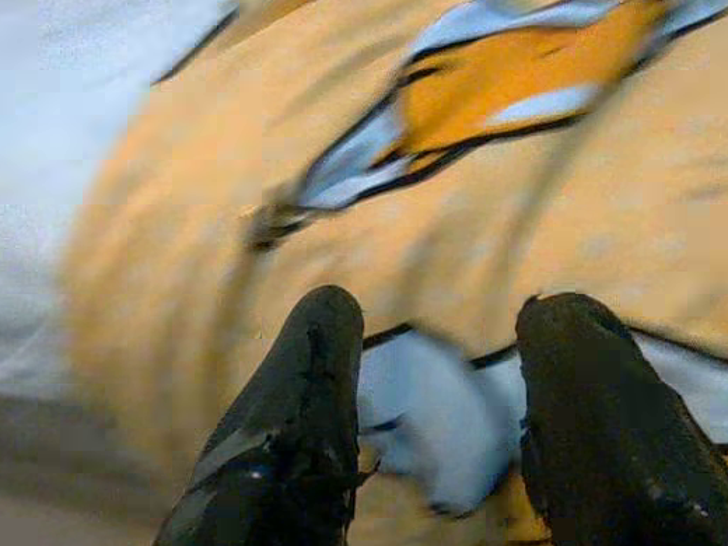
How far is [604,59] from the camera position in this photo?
271 millimetres

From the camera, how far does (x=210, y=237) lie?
11.44 inches

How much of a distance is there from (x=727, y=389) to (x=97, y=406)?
350mm

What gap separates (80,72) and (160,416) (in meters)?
0.289

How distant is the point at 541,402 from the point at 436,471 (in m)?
0.203

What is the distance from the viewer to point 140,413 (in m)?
0.346

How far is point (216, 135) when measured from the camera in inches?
12.22

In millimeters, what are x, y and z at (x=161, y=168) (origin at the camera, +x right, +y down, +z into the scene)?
(-110, -56, 313)

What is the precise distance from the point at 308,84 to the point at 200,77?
0.071 metres

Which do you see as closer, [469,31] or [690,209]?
[690,209]

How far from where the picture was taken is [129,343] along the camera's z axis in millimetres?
320

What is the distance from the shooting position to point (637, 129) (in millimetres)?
251

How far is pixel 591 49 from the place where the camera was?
276 millimetres

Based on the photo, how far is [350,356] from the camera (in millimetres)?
82

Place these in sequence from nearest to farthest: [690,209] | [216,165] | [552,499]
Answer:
1. [552,499]
2. [690,209]
3. [216,165]

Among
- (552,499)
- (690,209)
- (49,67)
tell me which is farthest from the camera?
(49,67)

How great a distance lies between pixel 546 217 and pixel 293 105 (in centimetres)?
14.9

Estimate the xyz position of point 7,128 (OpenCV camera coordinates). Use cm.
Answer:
(-26.4, -10.7, 43.2)

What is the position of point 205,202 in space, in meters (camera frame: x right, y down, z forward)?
(-0.082, -0.036, 0.295)

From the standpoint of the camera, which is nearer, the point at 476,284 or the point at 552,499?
the point at 552,499

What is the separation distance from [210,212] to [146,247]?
0.141ft

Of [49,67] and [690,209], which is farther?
[49,67]

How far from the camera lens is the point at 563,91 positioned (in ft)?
0.869
